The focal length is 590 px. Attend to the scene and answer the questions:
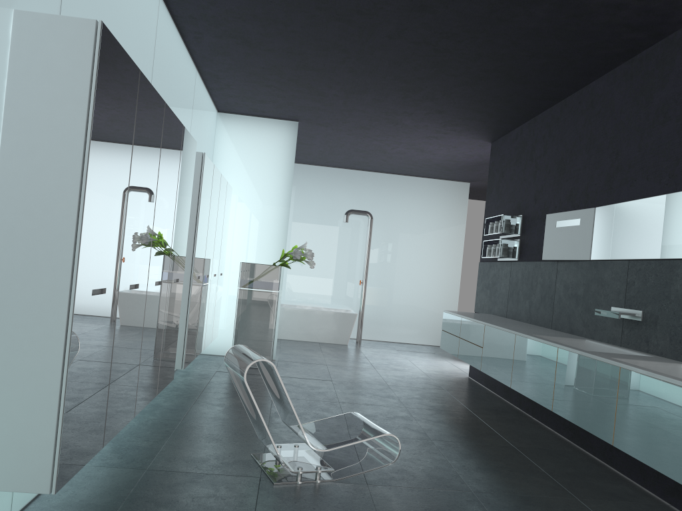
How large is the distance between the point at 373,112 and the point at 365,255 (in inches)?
180

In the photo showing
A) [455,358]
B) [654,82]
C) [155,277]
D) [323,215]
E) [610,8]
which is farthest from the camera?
[323,215]

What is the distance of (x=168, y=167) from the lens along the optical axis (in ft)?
14.4

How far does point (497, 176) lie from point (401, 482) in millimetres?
5917

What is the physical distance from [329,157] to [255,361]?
8.61 metres

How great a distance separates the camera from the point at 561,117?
23.0 feet

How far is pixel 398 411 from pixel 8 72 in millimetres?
5139

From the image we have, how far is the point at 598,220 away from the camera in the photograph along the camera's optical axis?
5.84 metres

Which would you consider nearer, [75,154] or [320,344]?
[75,154]

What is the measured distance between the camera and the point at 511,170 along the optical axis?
8.48 meters

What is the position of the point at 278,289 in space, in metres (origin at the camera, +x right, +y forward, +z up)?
(-0.90, 8.47, -0.30)

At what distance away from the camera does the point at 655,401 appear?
11.7ft

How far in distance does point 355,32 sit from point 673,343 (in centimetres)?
387

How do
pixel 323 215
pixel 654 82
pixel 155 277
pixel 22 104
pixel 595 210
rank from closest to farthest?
pixel 22 104, pixel 155 277, pixel 654 82, pixel 595 210, pixel 323 215

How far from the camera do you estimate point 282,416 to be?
4.63 metres

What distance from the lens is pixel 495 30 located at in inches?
208

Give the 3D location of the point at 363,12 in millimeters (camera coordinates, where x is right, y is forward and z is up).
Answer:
(196, 5177, 2241)

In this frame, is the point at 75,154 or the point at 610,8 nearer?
the point at 75,154

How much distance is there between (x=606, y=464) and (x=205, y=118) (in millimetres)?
6398

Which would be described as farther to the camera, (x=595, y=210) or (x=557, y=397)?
(x=595, y=210)

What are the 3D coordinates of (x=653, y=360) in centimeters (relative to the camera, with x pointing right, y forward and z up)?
(230, 436, -68)

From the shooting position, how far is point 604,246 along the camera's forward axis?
5.68 meters

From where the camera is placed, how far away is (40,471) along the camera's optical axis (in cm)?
273
